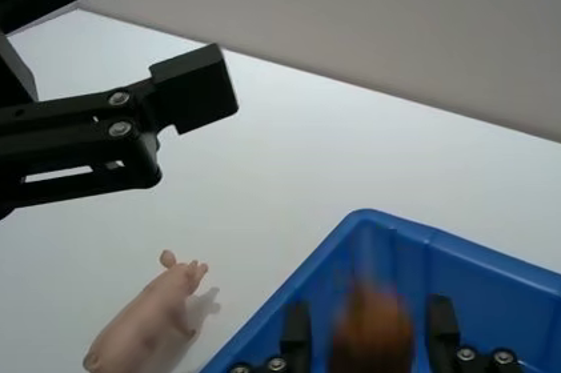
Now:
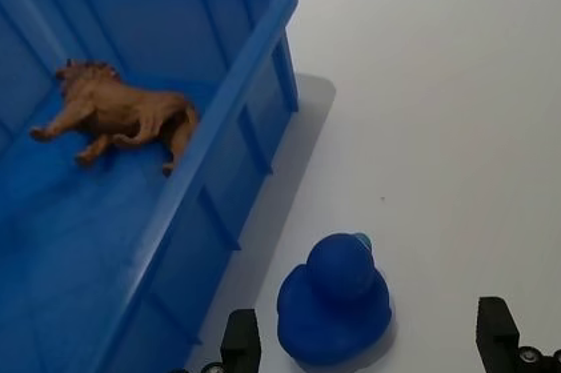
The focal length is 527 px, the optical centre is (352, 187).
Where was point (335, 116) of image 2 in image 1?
out of view
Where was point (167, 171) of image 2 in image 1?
out of view
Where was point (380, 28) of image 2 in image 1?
out of view
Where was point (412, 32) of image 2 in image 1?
out of view
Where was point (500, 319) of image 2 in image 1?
on the gripper
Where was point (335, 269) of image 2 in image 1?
out of view
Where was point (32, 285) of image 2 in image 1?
out of view
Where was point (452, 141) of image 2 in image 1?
out of view
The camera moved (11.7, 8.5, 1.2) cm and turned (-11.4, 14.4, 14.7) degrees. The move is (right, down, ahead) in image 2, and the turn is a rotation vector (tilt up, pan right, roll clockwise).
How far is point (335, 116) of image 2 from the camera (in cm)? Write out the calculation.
Same point in image 1: out of view, so can't triangulate
Depth by eye ≈ 30.3 cm
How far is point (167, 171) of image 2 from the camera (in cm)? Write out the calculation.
Same point in image 1: out of view, so can't triangulate
Depth by eye ≈ 27.3 cm
